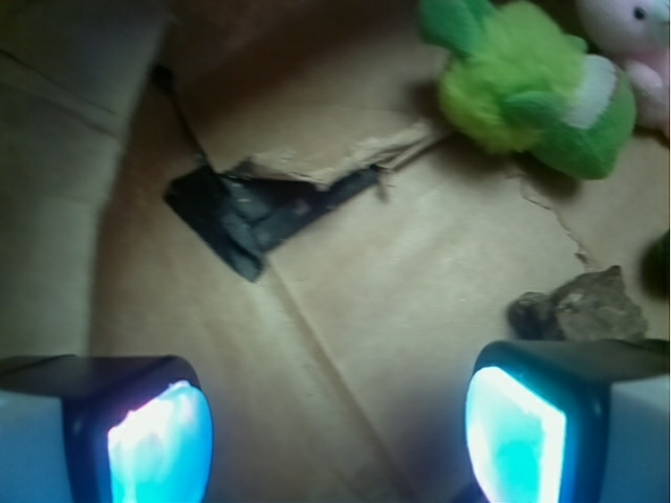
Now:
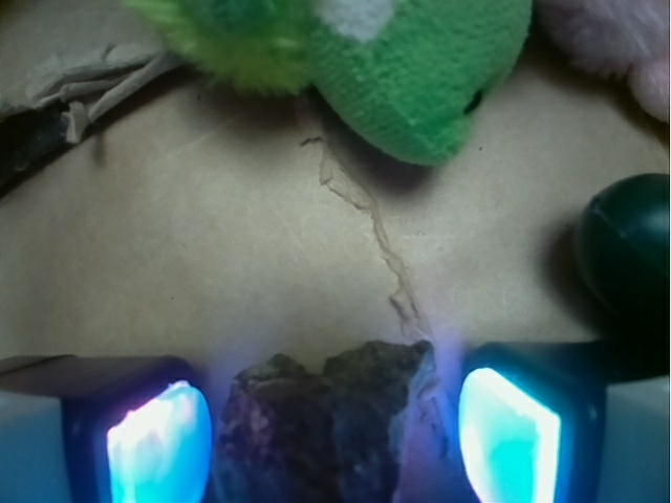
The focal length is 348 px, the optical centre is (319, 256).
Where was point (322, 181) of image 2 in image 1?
[523, 196]
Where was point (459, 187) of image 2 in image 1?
[596, 192]
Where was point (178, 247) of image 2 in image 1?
[449, 243]
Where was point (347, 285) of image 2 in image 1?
[552, 251]
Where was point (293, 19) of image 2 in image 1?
[551, 120]
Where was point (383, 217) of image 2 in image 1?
[561, 212]
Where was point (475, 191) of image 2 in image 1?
[604, 193]
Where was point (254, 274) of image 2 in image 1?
[498, 252]
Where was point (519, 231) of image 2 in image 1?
[630, 211]
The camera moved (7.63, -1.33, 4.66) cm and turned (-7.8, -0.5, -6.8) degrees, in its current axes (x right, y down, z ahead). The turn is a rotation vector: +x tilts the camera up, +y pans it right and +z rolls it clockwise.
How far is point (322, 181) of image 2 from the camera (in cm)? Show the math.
Match in image 1: (523, 196)
Lens distortion: small
Without the rotation = (523, 196) rotated by (7.8, 0.5, 6.8) degrees = (542, 171)
Shift in x = 542 − 322 = 220 px
Pixels from centre = 542 − 319 = 223 px
Depth = (focal length × move right − pixels from centre × move ahead) / shift = (348 × 7.63 − 223 × 4.66) / 220 = (2655.24 − 1039.18) / 220 = 1616.06 / 220 = 7.3 cm
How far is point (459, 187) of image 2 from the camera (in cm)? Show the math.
Match in image 1: (596, 192)
Lens distortion: too large to triangulate
Estimated depth ≈ 6.7 cm
